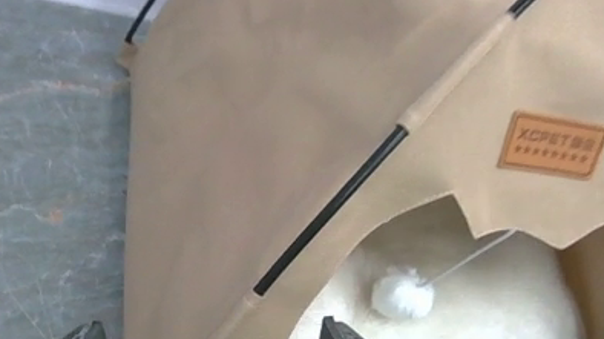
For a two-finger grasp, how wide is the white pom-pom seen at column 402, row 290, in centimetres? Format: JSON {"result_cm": 4.0}
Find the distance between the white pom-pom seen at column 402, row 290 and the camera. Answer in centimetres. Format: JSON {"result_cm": 44.8}
